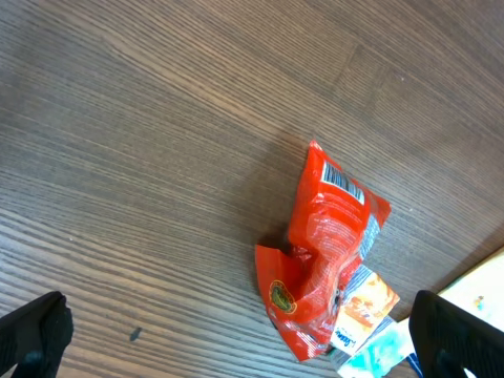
<question>Quick check: is the white barcode label at (335, 177) to the right of the end effector?
[A] Yes
[B] No</question>
<answer>A</answer>
<question>Along the image's horizontal axis, which side of the jaws does the packet at (339, 213) fall on?
[A] left
[B] right</question>
<answer>B</answer>
